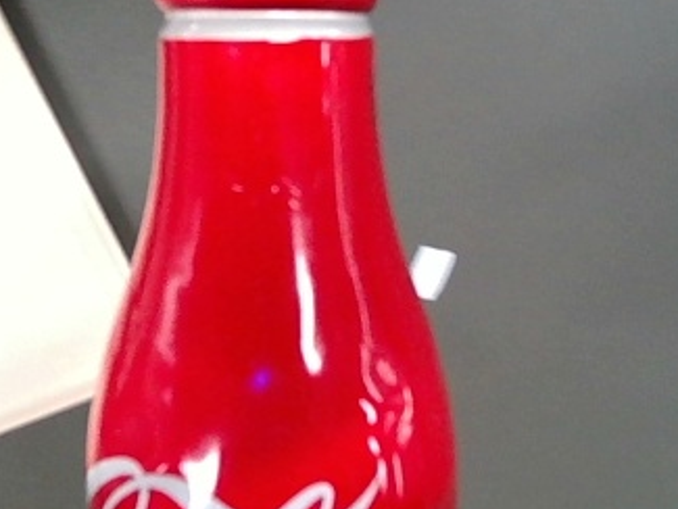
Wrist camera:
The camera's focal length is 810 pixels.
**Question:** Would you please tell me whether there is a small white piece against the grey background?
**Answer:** Yes, there is a small white piece against the grey background.

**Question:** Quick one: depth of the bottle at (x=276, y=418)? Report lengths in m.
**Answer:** approximately 0.087 m

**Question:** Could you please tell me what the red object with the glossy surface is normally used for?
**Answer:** It is normally used for holding a drink.

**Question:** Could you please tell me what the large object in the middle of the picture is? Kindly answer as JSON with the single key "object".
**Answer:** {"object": "bottle"}

